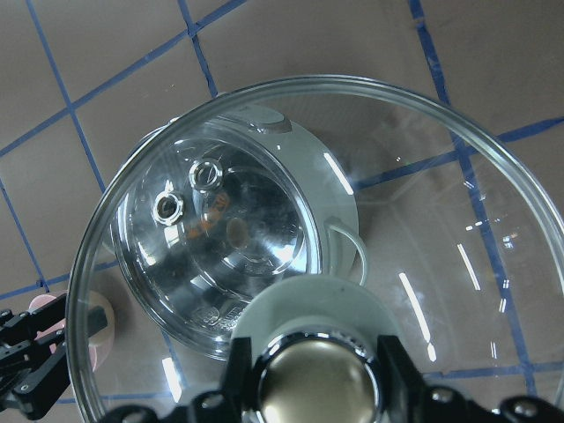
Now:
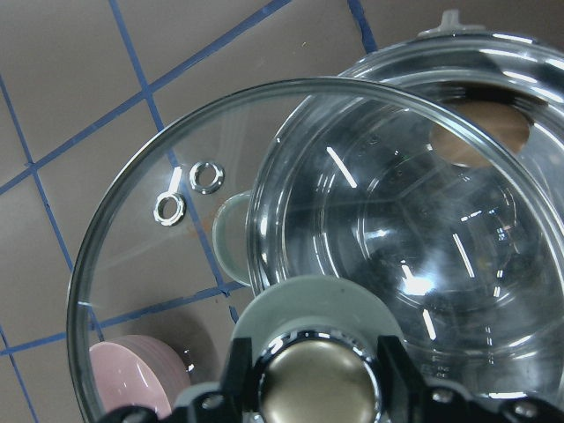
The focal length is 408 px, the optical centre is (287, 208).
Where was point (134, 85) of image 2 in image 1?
[61, 103]
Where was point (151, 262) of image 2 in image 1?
[82, 235]
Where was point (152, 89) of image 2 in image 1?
[74, 107]
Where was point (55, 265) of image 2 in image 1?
[13, 236]
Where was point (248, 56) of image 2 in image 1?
[137, 90]
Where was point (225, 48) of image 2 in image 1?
[122, 82]
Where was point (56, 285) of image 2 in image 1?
[15, 251]
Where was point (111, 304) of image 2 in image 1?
[56, 267]
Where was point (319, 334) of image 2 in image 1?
moved
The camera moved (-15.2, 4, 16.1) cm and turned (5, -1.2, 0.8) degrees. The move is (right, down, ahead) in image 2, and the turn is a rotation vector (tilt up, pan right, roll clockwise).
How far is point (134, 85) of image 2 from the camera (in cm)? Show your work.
In image 1: (61, 103)
Lens distortion: small
Corrected for the turn = (61, 103) rotated by (-5, 1.2, -0.8) degrees = (75, 144)
Parallax in x = 75 - 134 = -59 px
Pixels from centre = 75 - 287 = -212 px
Depth = (focal length * move right - pixels from centre * move ahead) / parallax = (408 * (-15.2) - (-212) * 16.1) / (-59) = (-6201.6 - (-3413.2)) / (-59) = -2788.4 / (-59) = 47.3 cm
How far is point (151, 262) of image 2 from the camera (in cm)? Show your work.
In image 1: (82, 235)
Lens distortion: small
Corrected for the turn = (82, 235) rotated by (-5, 1.2, -0.8) degrees = (91, 273)
Parallax in x = 91 - 151 = -60 px
Pixels from centre = 91 - 287 = -196 px
Depth = (focal length * move right - pixels from centre * move ahead) / parallax = (408 * (-15.2) - (-196) * 16.1) / (-60) = (-6201.6 - (-3155.6)) / (-60) = -3046 / (-60) = 50.8 cm
